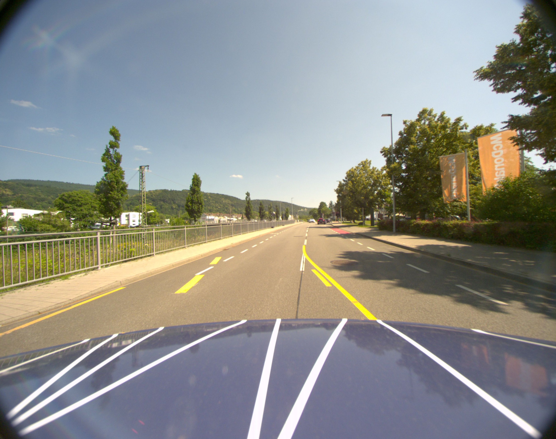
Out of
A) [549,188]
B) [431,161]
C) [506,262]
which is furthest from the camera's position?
[431,161]

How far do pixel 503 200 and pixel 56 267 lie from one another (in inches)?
683

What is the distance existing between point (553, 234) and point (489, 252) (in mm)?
1581

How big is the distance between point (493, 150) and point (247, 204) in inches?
993

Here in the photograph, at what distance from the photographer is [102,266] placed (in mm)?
7083

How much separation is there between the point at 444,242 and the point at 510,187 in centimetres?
357

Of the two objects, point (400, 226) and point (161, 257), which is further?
point (400, 226)

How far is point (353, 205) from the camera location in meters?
30.8

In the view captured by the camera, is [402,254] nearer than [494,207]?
Yes

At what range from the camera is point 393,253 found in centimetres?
879

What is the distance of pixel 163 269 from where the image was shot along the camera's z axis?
6859 millimetres

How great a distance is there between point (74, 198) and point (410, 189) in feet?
329

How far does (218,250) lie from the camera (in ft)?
35.9

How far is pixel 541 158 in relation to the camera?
706 centimetres

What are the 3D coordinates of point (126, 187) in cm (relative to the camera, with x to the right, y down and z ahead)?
(-739, -166, 945)

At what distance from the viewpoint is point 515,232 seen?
725 cm

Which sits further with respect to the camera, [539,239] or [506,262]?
[539,239]

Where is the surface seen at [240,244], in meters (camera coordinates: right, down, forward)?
(-2.77, 1.69, 14.25)

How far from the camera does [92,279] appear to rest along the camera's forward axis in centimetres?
592

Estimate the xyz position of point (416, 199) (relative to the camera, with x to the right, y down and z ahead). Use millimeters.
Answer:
(10968, -1746, 15623)

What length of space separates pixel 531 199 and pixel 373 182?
27.2 m

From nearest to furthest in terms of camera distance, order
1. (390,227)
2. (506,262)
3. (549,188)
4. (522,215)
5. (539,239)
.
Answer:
(506,262) < (539,239) < (549,188) < (522,215) < (390,227)

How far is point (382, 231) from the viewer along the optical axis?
723 inches
